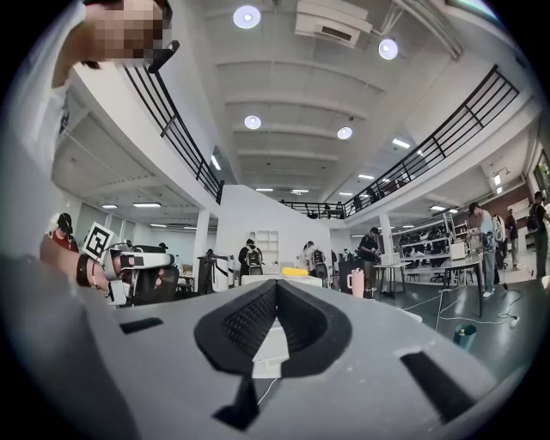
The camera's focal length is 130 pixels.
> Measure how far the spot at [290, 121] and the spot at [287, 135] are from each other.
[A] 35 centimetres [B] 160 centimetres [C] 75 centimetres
[C]
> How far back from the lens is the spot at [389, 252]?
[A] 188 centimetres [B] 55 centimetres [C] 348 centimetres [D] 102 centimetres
[C]
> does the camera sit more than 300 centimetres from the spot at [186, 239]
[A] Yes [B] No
[A]
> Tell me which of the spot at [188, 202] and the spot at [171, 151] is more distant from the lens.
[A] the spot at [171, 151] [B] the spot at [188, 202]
[B]
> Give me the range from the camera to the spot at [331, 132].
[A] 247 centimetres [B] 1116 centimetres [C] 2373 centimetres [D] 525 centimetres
[D]
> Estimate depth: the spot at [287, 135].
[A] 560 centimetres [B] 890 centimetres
[A]
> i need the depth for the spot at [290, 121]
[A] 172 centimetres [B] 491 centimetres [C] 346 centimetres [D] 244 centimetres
[B]
